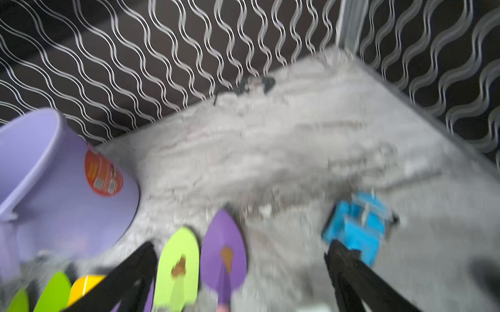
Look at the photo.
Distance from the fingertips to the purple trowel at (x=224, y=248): 7.3 inches.
